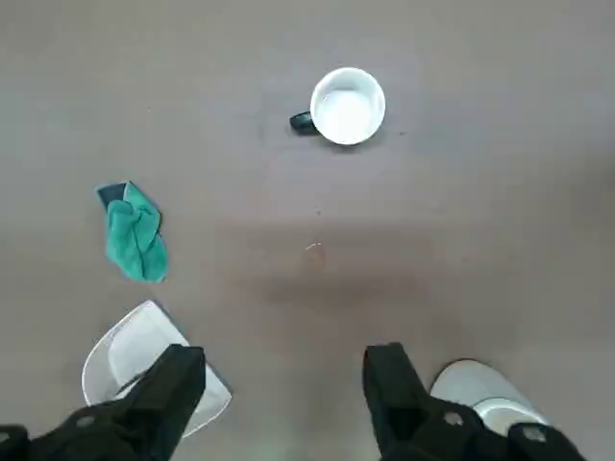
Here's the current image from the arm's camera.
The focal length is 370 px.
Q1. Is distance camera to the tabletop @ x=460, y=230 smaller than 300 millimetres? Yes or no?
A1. No.

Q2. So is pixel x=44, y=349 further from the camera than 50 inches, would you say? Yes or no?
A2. No.

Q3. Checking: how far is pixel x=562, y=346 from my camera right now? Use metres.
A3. 0.620

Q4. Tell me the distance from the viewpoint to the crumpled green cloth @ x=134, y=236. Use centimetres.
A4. 56.5

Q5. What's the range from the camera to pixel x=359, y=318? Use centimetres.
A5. 61.7

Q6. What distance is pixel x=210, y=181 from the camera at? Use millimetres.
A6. 577

